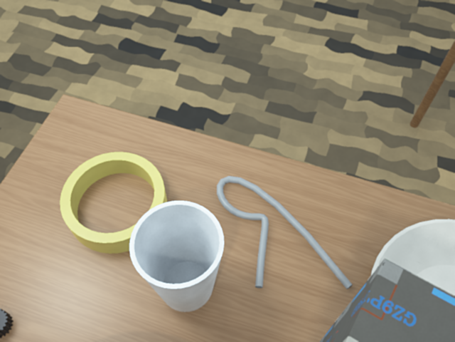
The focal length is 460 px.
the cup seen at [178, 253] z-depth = 39.6 cm
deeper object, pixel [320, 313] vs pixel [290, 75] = Pixel [290, 75]
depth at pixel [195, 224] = 35.7 cm
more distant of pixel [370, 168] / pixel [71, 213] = Pixel [370, 168]
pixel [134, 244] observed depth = 32.4 cm
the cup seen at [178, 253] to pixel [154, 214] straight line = 6.9 cm
